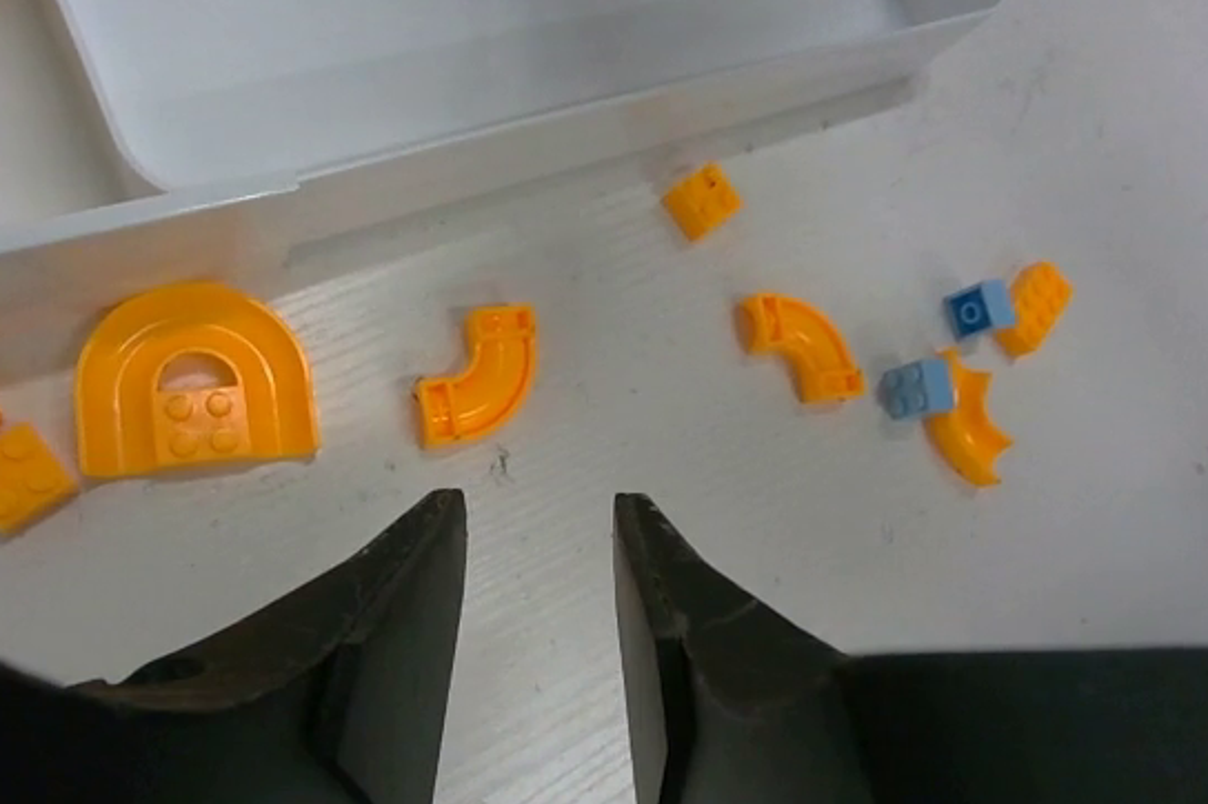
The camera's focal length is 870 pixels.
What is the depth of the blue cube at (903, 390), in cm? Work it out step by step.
Real size: about 2.2 cm
Edge pixels: (877, 395), (952, 383)
Size in the image = sqrt((952 - 877)^2 + (395 - 383)^2) = 76 px
Depth = focal length * real size / size in the image = 870 * 2.2 / 76 = 25.2 cm
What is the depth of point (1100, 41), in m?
0.344
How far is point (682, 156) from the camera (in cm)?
25.6
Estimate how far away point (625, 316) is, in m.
0.239
